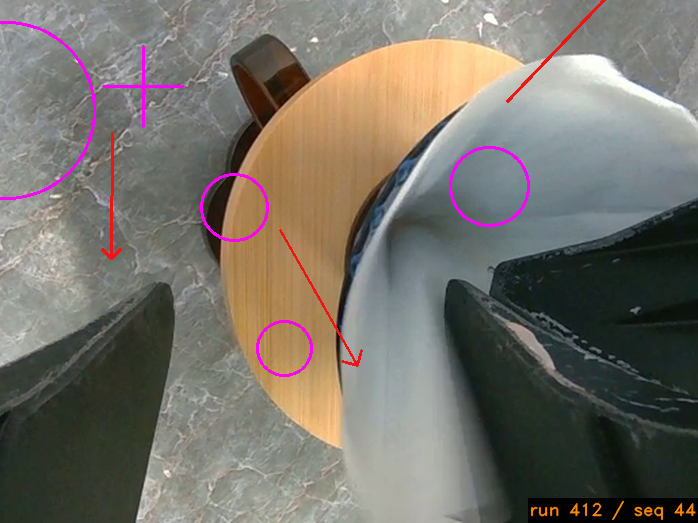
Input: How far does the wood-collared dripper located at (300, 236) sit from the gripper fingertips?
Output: 0.6 inches
